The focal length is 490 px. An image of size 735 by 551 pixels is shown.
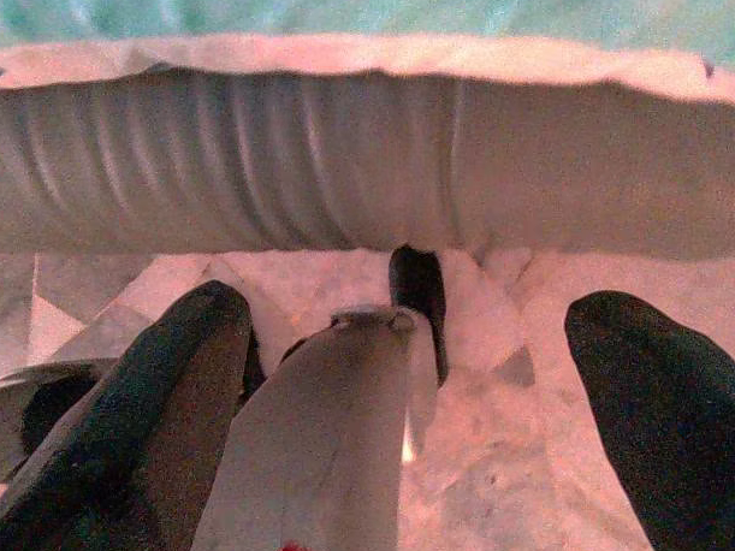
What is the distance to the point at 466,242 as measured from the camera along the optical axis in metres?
0.194

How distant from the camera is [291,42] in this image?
0.445 feet

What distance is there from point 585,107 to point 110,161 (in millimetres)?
181

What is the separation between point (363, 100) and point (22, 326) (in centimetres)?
84.6

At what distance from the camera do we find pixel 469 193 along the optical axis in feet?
0.573

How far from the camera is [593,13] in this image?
0.382 feet

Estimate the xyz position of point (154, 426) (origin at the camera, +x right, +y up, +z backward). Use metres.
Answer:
(-0.027, -0.019, -0.061)

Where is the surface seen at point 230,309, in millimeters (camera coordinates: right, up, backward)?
(-26, -6, -91)

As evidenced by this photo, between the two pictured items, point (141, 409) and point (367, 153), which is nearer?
point (141, 409)

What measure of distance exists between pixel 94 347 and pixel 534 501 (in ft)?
2.238

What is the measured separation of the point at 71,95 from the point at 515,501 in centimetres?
67.2

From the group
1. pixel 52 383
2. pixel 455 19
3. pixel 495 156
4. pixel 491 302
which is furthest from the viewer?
pixel 491 302

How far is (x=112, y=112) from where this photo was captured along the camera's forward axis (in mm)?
188

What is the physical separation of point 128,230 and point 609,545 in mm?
713

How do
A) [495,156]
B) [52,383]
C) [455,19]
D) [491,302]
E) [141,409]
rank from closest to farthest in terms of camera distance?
[141,409]
[455,19]
[495,156]
[52,383]
[491,302]

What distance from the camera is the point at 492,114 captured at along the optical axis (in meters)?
0.160

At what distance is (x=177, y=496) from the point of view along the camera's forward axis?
66mm

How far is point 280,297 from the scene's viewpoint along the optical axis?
66.8 cm

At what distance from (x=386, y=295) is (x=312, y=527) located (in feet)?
1.732

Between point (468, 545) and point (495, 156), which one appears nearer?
point (495, 156)

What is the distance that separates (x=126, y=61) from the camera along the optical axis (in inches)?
5.98

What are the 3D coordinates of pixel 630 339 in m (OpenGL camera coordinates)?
(0.044, -0.011, -0.080)

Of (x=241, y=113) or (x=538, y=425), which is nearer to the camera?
(x=241, y=113)
